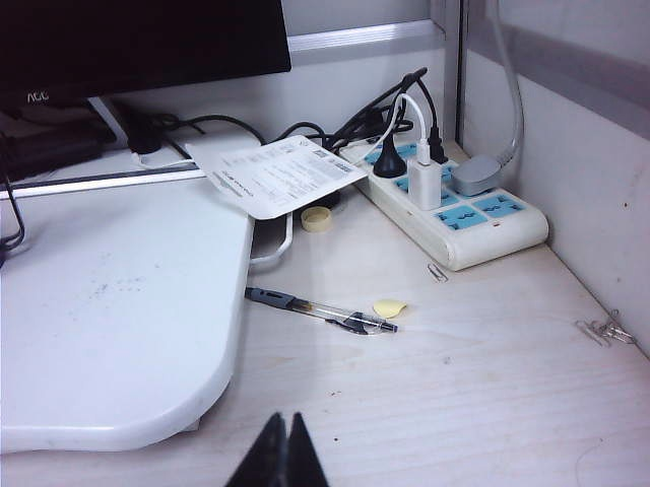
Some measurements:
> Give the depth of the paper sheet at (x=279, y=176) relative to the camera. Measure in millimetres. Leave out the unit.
455
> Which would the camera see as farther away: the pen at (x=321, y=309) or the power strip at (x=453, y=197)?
power strip
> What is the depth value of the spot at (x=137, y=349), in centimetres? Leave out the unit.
26.8
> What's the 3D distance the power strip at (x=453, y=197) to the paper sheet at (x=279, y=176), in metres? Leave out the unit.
0.168
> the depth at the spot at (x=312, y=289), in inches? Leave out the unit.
15.3
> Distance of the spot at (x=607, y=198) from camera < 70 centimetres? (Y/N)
Y
